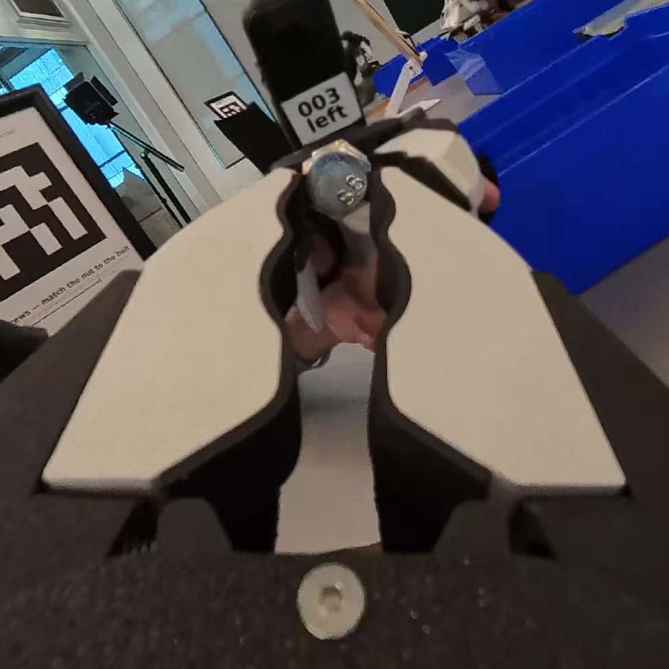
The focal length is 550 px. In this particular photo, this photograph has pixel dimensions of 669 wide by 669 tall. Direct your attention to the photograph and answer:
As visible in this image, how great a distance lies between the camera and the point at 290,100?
277 mm

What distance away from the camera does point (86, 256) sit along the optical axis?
71.0 cm

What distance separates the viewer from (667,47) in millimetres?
467

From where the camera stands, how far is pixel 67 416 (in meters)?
0.074

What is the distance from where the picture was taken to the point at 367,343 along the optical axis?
0.289 m

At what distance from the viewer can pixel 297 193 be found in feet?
0.382

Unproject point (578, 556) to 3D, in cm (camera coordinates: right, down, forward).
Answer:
(2.5, 2.1, 6.2)

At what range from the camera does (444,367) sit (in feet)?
0.260

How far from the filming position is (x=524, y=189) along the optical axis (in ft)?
1.043

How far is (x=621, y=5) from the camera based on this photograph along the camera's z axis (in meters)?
0.746
